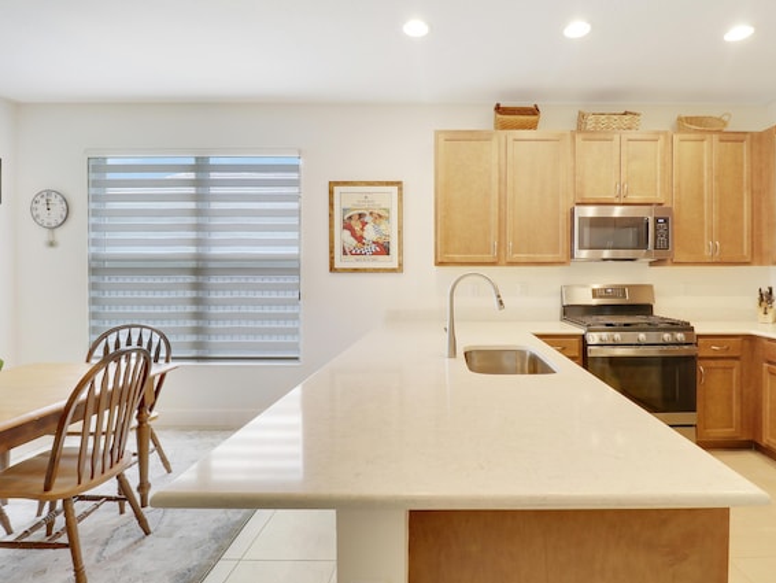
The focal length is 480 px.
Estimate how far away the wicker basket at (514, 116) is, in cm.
349.4
